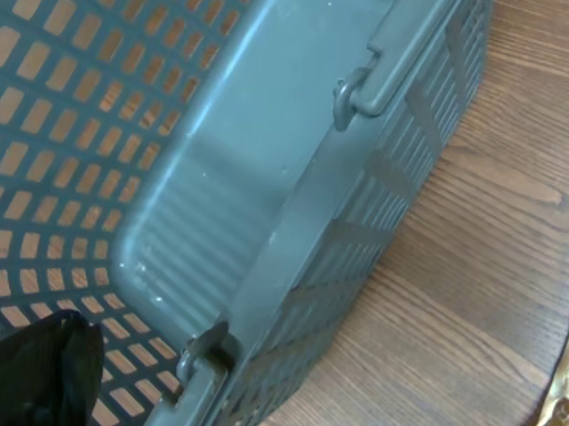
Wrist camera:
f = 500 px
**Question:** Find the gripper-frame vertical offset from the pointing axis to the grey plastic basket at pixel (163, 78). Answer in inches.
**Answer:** Down: 2.0 in.

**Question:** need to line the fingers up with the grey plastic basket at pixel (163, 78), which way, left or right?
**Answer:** Left.

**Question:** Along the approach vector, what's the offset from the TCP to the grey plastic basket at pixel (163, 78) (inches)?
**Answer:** 13.9 in.

